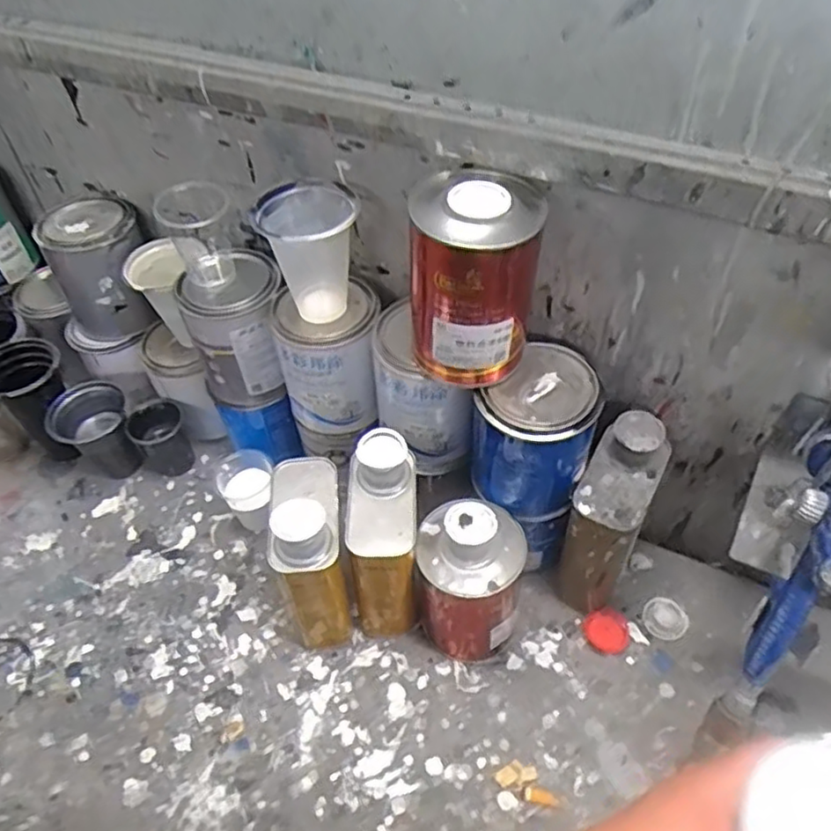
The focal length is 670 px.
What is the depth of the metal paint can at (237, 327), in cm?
72.3
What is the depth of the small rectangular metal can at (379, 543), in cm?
66.1
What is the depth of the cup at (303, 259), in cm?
61.3
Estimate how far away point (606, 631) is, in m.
0.678
